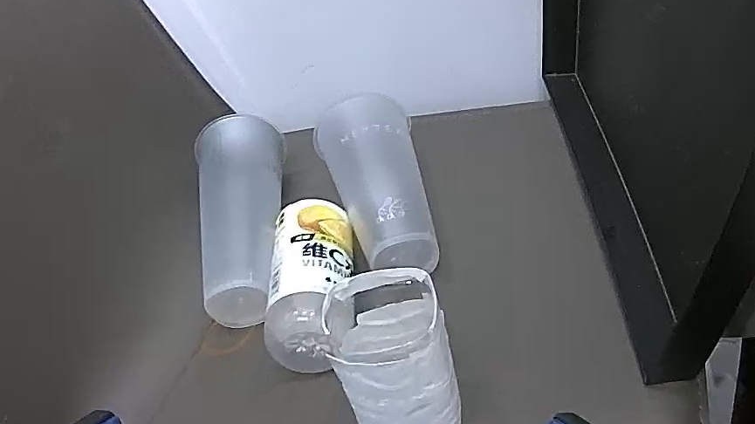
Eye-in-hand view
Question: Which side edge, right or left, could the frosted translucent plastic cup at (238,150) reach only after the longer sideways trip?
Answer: right

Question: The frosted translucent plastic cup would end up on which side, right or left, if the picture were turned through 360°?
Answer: left

